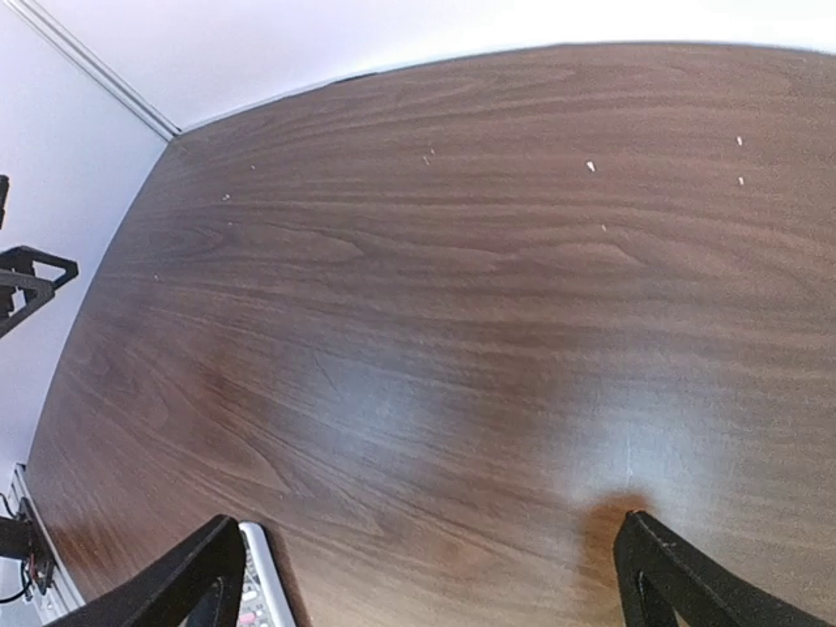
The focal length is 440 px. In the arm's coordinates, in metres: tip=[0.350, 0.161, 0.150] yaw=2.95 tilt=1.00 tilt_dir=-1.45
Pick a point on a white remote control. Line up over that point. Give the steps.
White remote control: at (265, 608)
Going straight down, the gripper lands at: (549, 537)
Offset right in the picture ≈ -0.176 m
Offset up in the picture ≈ -0.050 m
Picture right, in the arm's axes = (cos(yaw), sin(yaw)) = (cos(2.95), sin(2.95)) = (-0.982, 0.190)
Picture up, in the arm's axes = (-sin(yaw), cos(yaw)) = (-0.190, -0.982)
Move = offset right · picture right + offset up · picture up = -0.176 · (-0.982, 0.190) + (-0.050) · (-0.190, -0.982) = (0.182, 0.016) m
New position = tip + move = (0.350, 0.161) + (0.182, 0.016) = (0.532, 0.177) m
Length of the move = √(0.182² + 0.016²) = 0.183 m
Lined up before moving (within 0.02 m)? 0.183 ≥ 0.02, so no
